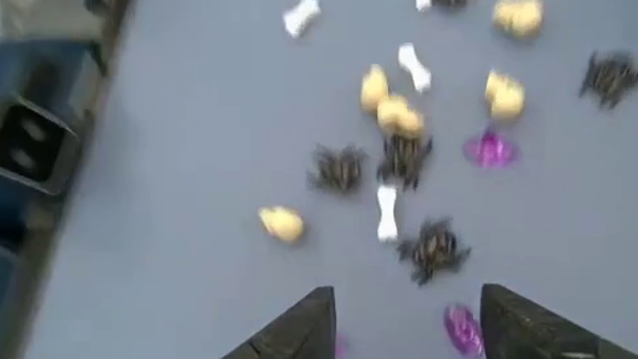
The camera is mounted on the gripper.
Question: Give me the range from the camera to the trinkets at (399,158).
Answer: 21.8 cm

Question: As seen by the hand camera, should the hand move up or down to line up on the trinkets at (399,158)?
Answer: up

